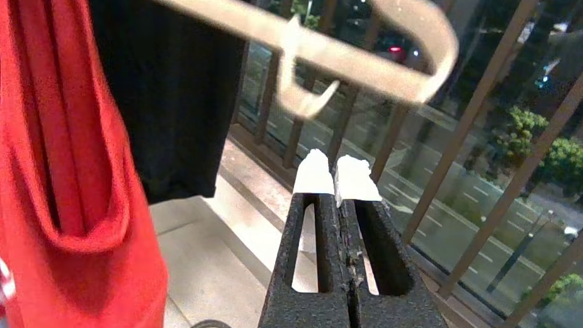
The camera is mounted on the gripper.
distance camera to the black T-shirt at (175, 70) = 21.3 in
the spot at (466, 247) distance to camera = 33.0 in
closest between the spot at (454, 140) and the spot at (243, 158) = the spot at (454, 140)
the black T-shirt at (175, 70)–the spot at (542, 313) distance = 30.4 in
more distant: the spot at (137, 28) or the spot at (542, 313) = the spot at (542, 313)
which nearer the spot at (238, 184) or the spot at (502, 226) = the spot at (502, 226)
